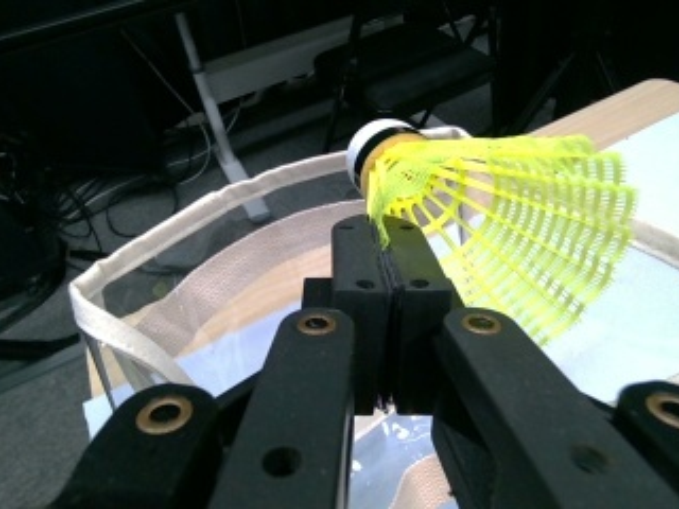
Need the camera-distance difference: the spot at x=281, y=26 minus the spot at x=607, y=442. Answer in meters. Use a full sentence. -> From the viewpoint, the spot at x=281, y=26 is farther than the spot at x=607, y=442 by approximately 1.54 m.
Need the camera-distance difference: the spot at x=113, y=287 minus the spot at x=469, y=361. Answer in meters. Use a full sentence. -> From the viewpoint, the spot at x=113, y=287 is farther than the spot at x=469, y=361 by approximately 0.13 m.
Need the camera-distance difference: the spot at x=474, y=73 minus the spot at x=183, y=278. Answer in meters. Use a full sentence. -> From the viewpoint, the spot at x=474, y=73 is farther than the spot at x=183, y=278 by approximately 0.94 m.
